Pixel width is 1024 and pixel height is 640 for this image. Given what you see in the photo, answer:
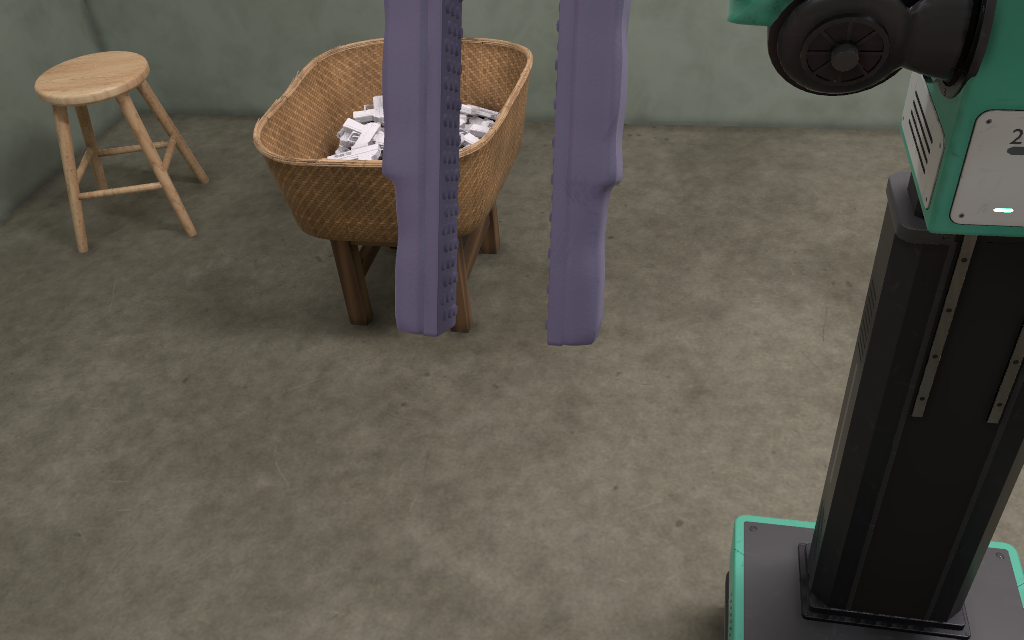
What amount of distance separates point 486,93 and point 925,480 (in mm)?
1515

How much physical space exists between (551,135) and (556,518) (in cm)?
152.5

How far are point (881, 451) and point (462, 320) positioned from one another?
4.022 ft

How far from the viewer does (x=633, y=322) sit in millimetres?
2107

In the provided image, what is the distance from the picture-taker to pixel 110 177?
2.863 meters

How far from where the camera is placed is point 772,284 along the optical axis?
2178 millimetres

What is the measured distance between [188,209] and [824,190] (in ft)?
6.082

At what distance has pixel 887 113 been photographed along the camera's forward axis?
268.9cm

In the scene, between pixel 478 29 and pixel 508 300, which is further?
pixel 478 29

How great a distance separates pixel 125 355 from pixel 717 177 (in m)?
1.669

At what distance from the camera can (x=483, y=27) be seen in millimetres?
2767

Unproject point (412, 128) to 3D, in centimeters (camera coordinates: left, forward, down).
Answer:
(2.3, 20.4, -4.4)

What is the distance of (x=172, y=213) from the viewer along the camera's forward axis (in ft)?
8.720

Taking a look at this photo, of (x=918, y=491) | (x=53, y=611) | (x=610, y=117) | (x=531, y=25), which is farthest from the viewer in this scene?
(x=531, y=25)

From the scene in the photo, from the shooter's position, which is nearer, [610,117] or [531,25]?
[610,117]

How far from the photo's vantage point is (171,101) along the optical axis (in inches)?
124.83

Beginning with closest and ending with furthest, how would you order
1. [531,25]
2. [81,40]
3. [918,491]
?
1. [918,491]
2. [531,25]
3. [81,40]

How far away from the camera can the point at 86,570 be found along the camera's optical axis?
166.9 cm

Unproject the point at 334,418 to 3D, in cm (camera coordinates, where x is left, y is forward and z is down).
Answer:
(38.6, 193.3, 21.4)

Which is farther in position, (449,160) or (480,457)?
(480,457)

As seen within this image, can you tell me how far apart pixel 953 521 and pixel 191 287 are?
6.293ft

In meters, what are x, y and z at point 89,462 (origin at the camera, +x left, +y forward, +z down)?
(0.896, 1.886, 0.302)

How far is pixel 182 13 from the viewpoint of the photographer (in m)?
2.940
